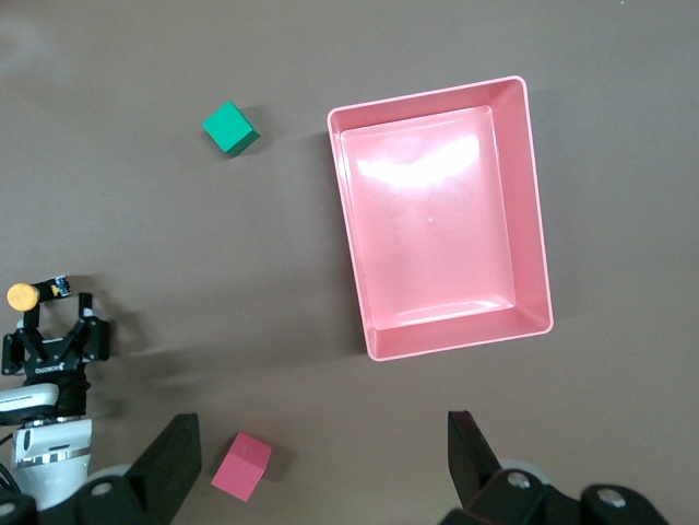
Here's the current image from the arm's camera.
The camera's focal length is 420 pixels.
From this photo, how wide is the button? roughly 4.1 cm
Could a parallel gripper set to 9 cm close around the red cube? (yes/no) yes
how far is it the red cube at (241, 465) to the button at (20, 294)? roughly 38.4 cm
